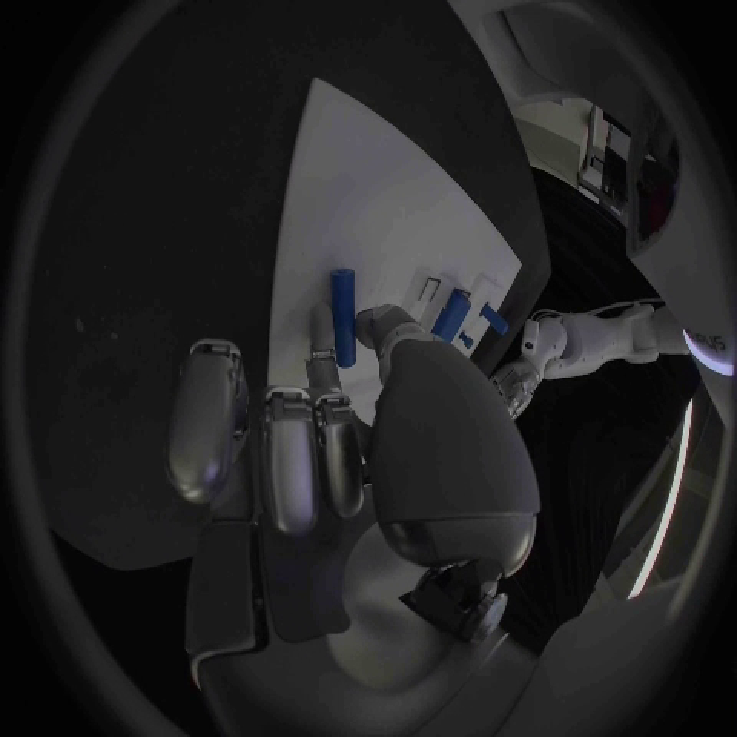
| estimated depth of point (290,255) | 102 mm |
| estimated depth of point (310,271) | 114 mm |
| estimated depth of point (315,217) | 97 mm |
